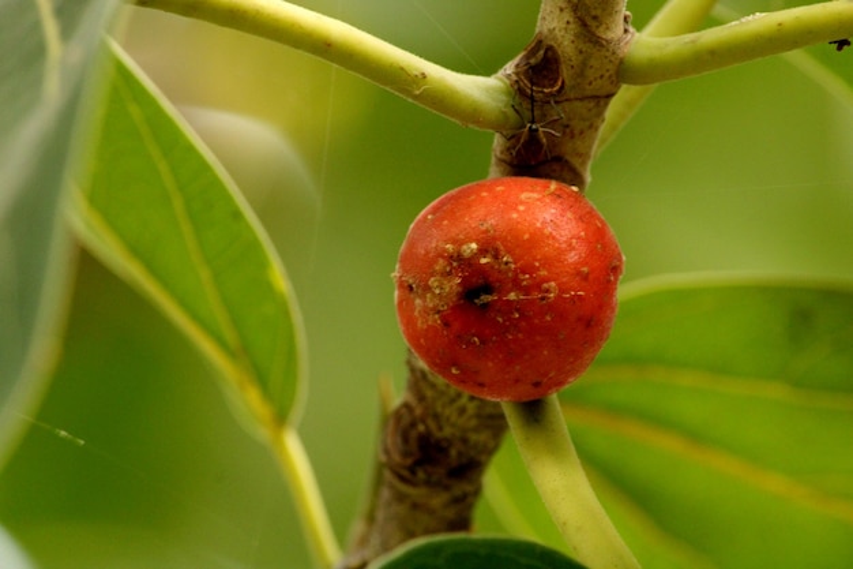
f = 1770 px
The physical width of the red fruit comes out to 16 mm.
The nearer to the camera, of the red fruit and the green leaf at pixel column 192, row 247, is the red fruit.
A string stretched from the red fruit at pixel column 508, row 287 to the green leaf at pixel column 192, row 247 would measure 59 mm.
